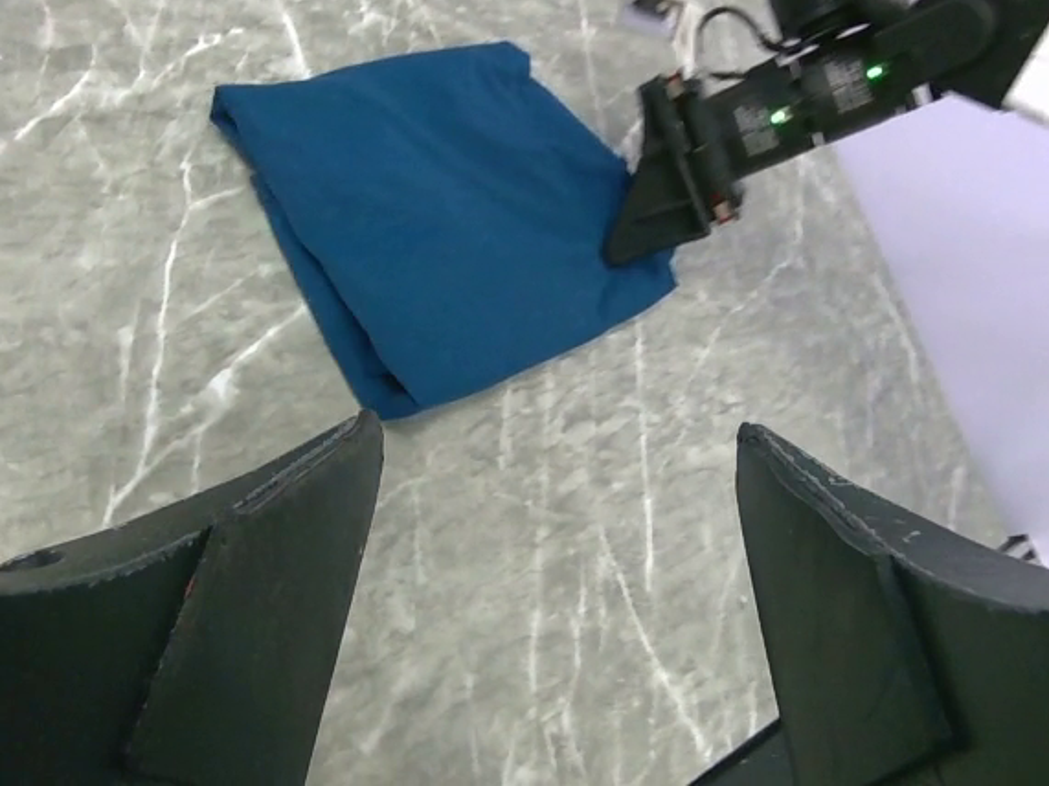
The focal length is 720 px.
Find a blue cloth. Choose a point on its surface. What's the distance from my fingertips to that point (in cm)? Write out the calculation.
Where the fingertips would meet: pixel (556, 435), depth ≈ 14.9 cm
Blue cloth: pixel (438, 197), depth ≈ 43.7 cm
Ahead = object depth − fingertip depth = 43.7 − 14.9 = 28.8 cm
Right of the fingertips ≈ -8.3 cm
Down from the fingertips ≈ -11.0 cm
Distance = √(ahead² + right² + down²) = √(28.8² + (-8.3)² + (-11.0)²) = 31.9 cm
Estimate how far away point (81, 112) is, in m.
0.34
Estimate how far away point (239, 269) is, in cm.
35.4
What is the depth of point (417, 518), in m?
0.36
